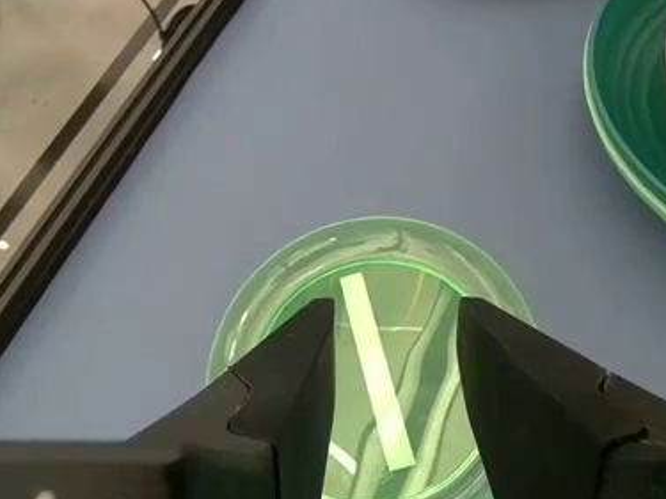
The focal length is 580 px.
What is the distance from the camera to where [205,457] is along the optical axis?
3.9cm

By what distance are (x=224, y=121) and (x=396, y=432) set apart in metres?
0.230

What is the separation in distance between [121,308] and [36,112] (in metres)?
1.765

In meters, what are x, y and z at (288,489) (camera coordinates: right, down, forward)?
(-0.005, 0.027, 0.065)

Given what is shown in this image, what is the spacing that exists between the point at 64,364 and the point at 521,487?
0.302 meters

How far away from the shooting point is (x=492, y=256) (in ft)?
0.960

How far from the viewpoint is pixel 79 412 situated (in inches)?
12.08

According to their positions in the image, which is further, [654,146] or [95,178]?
[95,178]

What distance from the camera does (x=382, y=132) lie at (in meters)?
0.347

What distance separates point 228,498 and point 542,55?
14.19 inches

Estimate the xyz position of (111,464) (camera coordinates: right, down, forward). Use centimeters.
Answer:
(-1.3, 1.3, 3.5)

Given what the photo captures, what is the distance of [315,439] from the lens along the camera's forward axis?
8.1cm

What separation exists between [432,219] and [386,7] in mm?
178

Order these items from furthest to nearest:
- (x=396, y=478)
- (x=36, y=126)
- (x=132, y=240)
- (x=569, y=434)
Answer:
1. (x=36, y=126)
2. (x=132, y=240)
3. (x=396, y=478)
4. (x=569, y=434)

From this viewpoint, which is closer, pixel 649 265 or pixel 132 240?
pixel 649 265

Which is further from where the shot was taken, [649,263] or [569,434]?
[649,263]

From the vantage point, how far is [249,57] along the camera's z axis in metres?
0.407

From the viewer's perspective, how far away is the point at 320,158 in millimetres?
349

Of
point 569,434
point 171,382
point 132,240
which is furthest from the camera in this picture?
point 132,240

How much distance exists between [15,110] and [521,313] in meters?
1.993

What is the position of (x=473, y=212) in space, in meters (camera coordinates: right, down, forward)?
(0.076, -0.020, 0.308)

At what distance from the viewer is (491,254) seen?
0.293 metres

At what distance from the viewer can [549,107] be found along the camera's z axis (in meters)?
0.328
